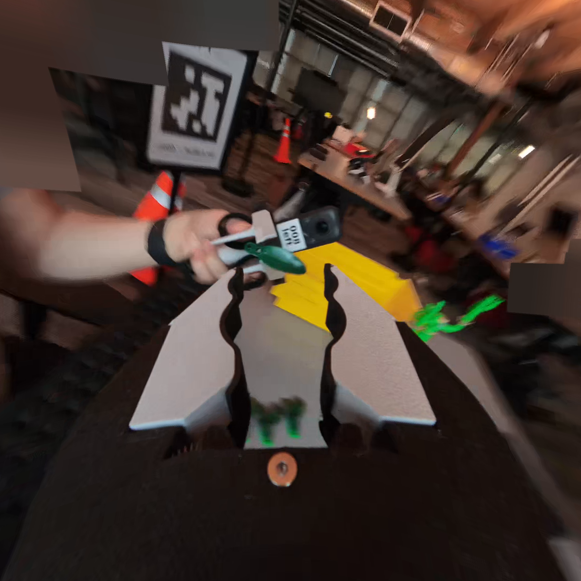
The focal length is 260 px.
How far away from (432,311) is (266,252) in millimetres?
240

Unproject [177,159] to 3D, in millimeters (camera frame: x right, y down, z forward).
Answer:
(-279, -324, 629)

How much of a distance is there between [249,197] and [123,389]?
304.7 cm

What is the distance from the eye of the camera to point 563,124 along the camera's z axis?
4.96 metres

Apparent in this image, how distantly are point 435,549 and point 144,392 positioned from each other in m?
0.07

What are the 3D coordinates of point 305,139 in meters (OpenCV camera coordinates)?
(0.123, -1.240, 2.111)

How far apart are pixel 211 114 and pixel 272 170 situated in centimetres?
392.9

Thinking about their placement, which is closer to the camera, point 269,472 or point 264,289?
point 269,472

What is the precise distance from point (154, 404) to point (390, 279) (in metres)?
0.65

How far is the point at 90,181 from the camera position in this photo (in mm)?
1843

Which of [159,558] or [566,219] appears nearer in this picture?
[159,558]

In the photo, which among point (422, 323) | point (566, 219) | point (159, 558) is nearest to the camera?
point (159, 558)

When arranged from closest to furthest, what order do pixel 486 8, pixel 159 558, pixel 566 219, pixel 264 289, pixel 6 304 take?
pixel 159 558 → pixel 264 289 → pixel 6 304 → pixel 566 219 → pixel 486 8

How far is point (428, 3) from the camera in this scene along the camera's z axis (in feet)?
13.80

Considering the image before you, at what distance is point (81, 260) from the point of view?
12.33 inches

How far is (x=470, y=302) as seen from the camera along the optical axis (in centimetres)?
313.3

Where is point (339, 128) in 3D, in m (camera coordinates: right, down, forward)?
(0.733, -2.437, 3.863)

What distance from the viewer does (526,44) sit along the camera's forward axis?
4.64m

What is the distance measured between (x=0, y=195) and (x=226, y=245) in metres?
0.25

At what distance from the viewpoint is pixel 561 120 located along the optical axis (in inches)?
191.95

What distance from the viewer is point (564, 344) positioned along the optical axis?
208.8cm

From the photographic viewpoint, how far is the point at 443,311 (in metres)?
2.83
